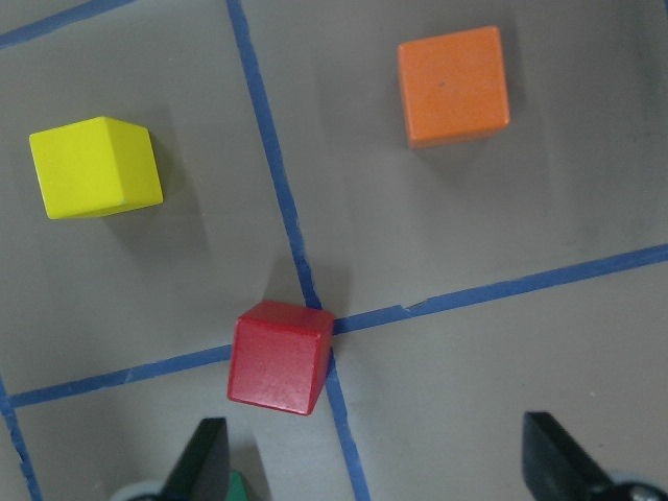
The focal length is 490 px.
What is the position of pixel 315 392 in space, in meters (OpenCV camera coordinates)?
(-0.012, 0.080, 0.274)

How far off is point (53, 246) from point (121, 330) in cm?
7.3

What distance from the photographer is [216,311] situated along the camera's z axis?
0.320 metres

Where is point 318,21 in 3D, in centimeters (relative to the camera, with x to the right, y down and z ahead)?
(-1.0, -13.8, 29.2)

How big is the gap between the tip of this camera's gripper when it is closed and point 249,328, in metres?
0.123

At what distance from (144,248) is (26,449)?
178 millimetres

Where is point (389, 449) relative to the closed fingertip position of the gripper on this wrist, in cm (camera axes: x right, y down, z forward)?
(2.3, 7.1, 15.4)

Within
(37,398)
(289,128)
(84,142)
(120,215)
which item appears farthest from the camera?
(37,398)

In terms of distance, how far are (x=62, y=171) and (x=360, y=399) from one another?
0.733 feet

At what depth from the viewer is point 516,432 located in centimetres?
30.2

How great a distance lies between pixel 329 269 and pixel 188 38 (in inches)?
6.68

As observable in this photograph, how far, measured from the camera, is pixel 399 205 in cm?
29.7

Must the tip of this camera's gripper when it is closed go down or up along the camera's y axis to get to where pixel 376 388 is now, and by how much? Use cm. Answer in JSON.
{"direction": "down", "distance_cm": 3.1}

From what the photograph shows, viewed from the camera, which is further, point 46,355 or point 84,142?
point 46,355

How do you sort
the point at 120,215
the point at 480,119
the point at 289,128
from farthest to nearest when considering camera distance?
the point at 120,215 → the point at 289,128 → the point at 480,119

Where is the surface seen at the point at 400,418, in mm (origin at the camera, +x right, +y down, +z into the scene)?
(41, 107, 311)

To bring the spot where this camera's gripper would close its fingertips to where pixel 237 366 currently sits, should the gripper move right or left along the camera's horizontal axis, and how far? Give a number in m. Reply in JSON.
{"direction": "left", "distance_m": 0.067}

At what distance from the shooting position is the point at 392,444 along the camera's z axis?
1.028 ft

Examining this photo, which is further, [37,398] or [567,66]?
[37,398]

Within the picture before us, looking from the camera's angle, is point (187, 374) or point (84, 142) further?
point (187, 374)

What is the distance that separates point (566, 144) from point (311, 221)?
0.157m

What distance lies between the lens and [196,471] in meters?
0.116

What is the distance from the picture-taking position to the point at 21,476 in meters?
0.354

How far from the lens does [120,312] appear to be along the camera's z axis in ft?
1.080

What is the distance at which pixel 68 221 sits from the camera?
327mm

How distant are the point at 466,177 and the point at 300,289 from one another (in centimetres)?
12.4

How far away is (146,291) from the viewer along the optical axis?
0.325 meters
